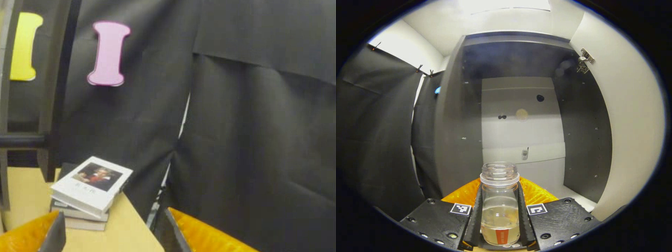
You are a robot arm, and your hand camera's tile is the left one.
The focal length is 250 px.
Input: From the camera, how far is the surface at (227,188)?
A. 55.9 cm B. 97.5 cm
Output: B
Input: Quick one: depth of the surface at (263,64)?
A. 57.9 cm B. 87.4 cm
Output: B
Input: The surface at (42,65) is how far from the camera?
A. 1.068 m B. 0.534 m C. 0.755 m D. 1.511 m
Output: C
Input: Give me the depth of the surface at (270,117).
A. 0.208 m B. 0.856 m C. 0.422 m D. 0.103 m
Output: B
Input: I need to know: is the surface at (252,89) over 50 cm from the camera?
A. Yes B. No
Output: A
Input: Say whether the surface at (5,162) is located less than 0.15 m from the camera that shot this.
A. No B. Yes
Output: A
